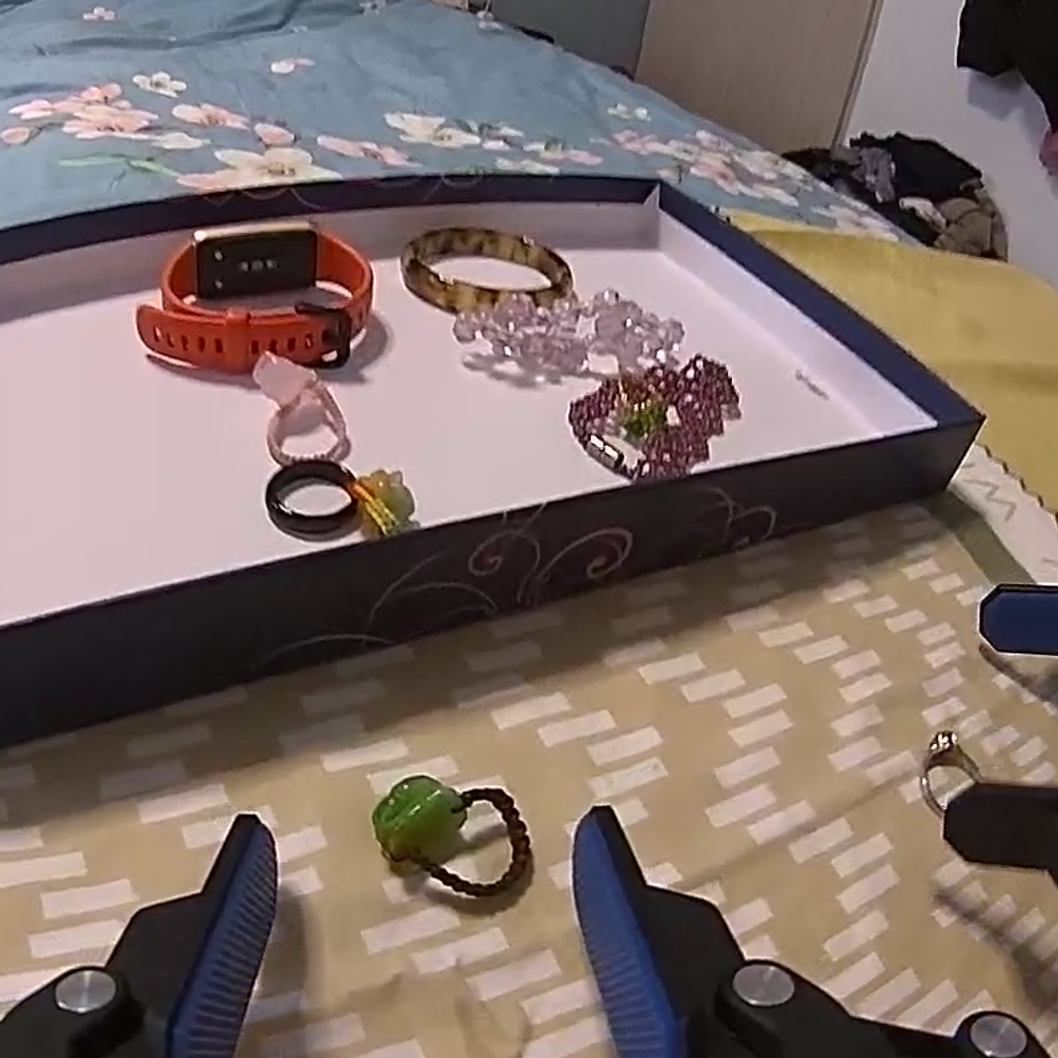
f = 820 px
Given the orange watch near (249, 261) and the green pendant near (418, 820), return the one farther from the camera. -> the orange watch
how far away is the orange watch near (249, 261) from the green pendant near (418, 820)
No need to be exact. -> 0.20 meters
